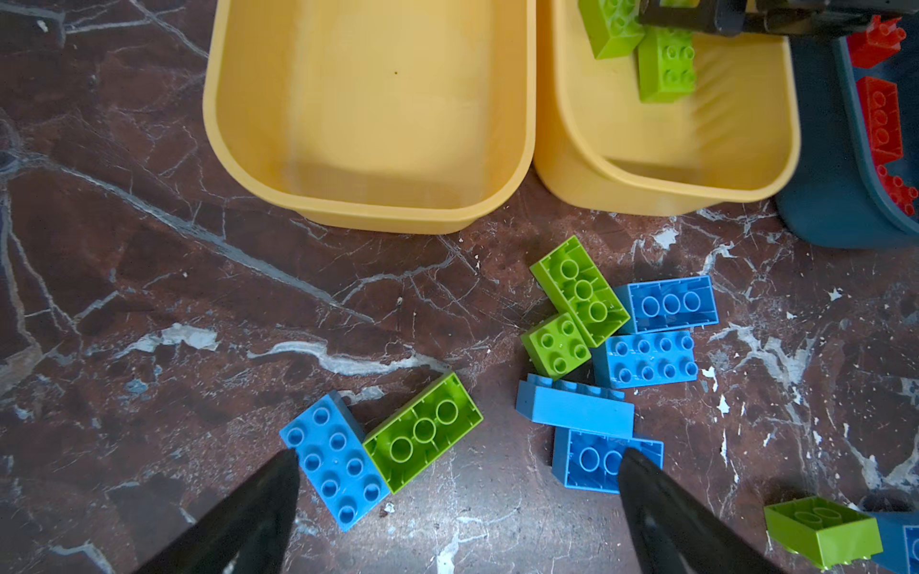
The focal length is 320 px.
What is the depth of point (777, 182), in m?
0.190
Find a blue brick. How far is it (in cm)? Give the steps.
Pixel: (323, 433)
Edges: (306, 410), (371, 509)
Apparent span = √((371 - 306)² + (509 - 410)²) = 118 px
True span ≈ 6.3 cm
Depth = focal length × true span / apparent span = 320 × 6.3 / 118 = 17.1 cm
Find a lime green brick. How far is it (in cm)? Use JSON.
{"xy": [665, 49], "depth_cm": 24.1}
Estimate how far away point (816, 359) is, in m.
0.257
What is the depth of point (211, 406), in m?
0.193
